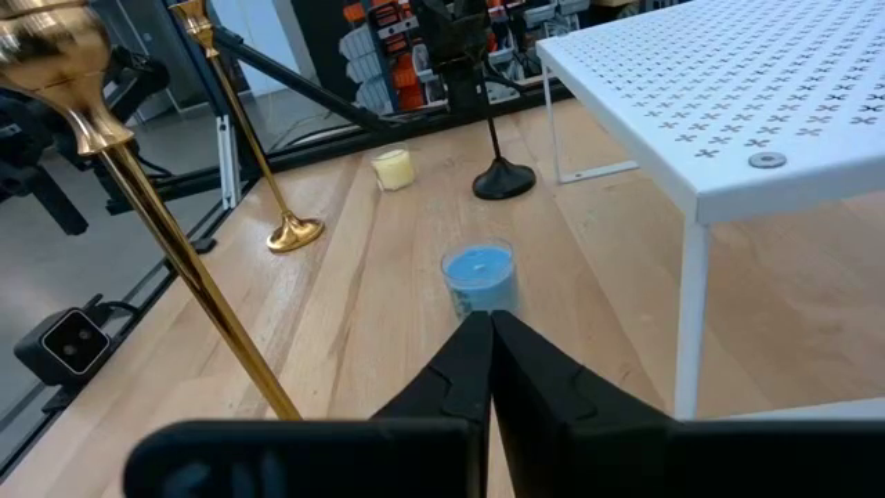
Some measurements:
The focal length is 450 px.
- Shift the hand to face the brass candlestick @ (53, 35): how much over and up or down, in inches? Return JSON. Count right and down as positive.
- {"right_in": -4.7, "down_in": -2.7}
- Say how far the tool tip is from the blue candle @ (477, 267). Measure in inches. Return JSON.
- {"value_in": 7.8}
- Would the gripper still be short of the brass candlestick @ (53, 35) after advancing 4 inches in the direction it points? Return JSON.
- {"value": false}
